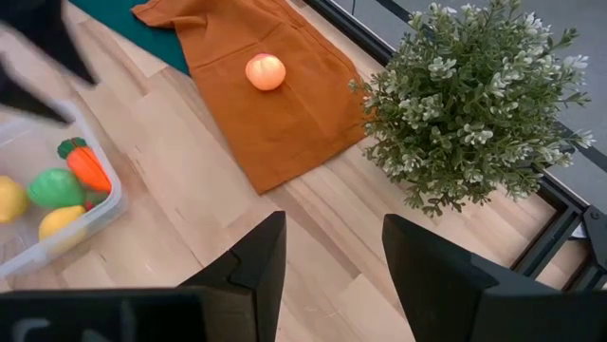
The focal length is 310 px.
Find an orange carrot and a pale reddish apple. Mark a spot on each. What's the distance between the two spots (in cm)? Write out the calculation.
Orange carrot: pixel (88, 169), depth ≈ 37.8 cm
Pale reddish apple: pixel (264, 70), depth ≈ 42.9 cm
Offset in the image plane ≈ 25.2 cm
Depth offset = 42.9 - 37.8 = 5.1 cm
Straight-line distance = √(offset in the image plane² + depth offset²) = √(25.2² + 5.1²) = 25.7 cm
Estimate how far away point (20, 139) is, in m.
0.43
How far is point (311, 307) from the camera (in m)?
0.36
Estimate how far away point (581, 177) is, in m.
1.35
